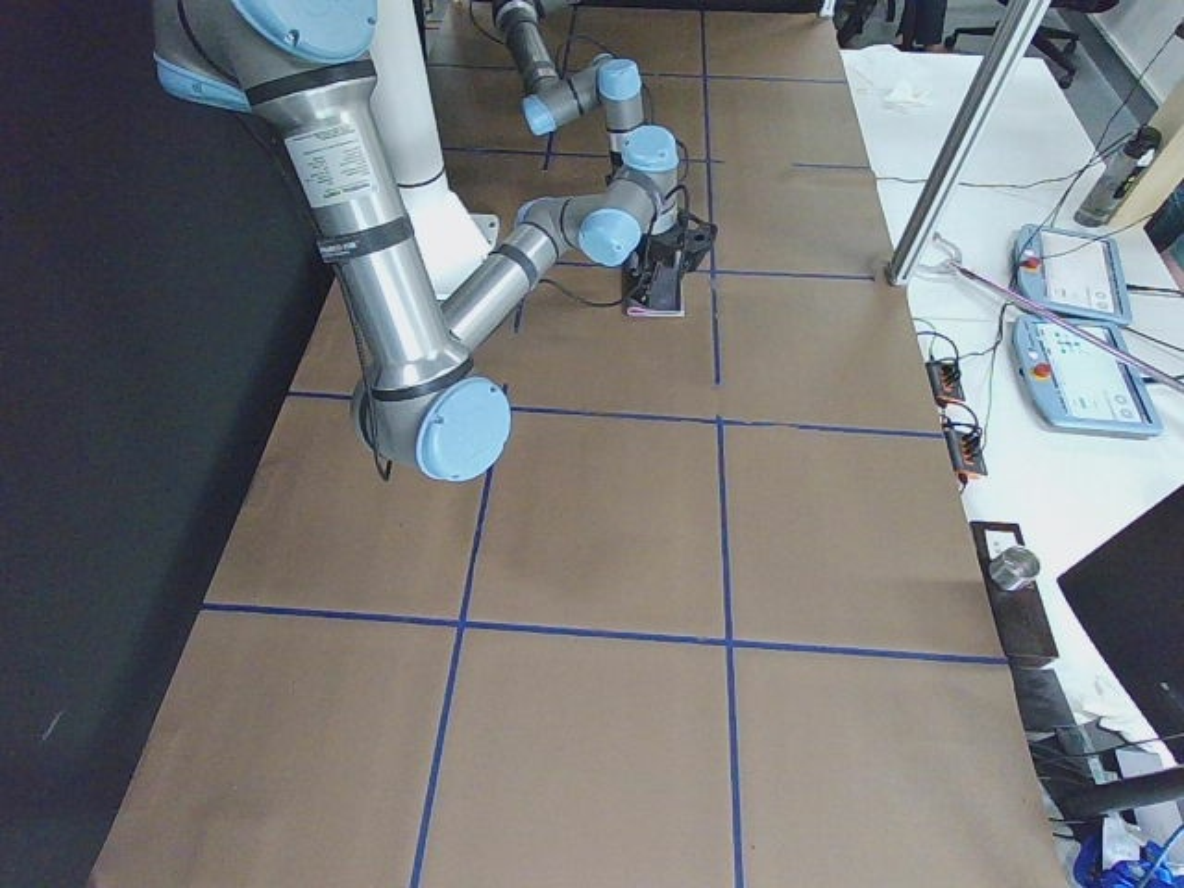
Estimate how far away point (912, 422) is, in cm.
123.3
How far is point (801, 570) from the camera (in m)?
1.071
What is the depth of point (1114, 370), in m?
1.407
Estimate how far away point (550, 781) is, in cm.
90.1
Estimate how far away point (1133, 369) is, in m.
1.400
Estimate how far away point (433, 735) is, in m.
0.933
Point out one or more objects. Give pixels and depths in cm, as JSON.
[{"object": "black monitor", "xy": [1129, 592], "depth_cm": 88.1}, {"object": "aluminium frame post", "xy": [1016, 28], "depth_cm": 101.7}, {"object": "metal cup", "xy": [1012, 568], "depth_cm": 107.9}, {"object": "dark water bottle", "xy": [1142, 145], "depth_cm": 156.1}]
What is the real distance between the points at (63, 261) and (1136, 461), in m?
1.764
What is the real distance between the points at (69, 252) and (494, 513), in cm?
66.0
